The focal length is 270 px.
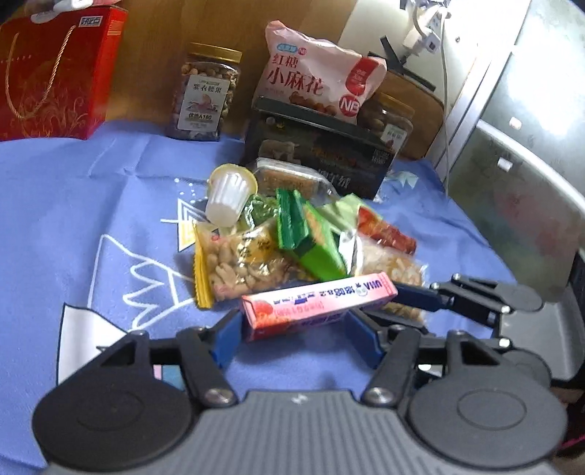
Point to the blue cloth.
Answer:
[91, 204]

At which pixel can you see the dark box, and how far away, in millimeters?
(322, 156), 344 millimeters

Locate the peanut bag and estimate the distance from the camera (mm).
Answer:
(241, 263), 180 mm

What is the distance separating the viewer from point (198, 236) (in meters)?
0.188

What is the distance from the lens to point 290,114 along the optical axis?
1.049 ft

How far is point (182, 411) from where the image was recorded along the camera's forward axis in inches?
1.96

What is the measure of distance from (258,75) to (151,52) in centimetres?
20.4

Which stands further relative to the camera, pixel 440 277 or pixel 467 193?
pixel 467 193

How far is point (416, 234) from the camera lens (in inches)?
14.17

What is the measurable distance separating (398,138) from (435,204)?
0.532 feet

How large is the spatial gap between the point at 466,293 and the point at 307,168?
0.229 meters

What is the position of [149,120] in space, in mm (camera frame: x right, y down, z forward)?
(-258, -220, 380)

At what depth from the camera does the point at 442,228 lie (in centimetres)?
42.4

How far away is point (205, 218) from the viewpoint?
0.772 ft

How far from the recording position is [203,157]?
322 millimetres

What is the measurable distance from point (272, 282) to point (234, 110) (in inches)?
15.68

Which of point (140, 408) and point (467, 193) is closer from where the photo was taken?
point (140, 408)

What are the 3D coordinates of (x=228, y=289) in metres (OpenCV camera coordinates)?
(-0.045, 0.026, 0.170)

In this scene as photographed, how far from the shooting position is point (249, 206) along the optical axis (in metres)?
0.246

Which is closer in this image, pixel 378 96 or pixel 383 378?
pixel 383 378

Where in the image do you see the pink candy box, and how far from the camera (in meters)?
[318, 303], 0.174 meters
